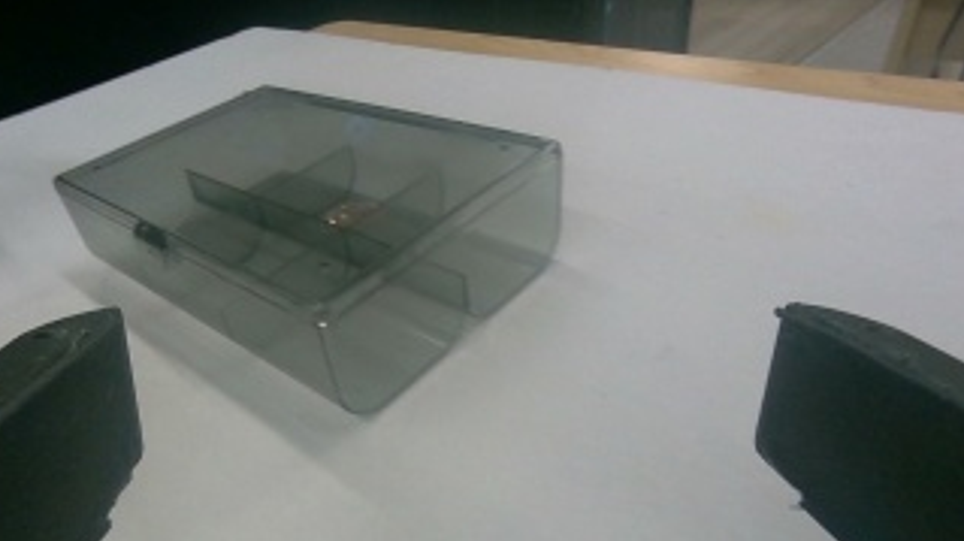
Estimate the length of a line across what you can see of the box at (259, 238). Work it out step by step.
Actual size ~ 19.6 cm
Edge pixels: (63, 201), (521, 289)
Apparent size = sqrt((521 - 63)**2 + (289 - 201)**2) = 466 px
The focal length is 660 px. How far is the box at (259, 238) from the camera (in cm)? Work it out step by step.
Depth = focal length * actual size / apparent size = 660 * 19.6 / 466 = 27.8 cm
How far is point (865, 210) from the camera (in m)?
0.27
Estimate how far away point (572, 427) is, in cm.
19.9
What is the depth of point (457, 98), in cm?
43.2
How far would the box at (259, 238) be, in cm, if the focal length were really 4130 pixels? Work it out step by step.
Depth = focal length * actual size / apparent size = 4130 * 19.6 / 466 = 173.7 cm
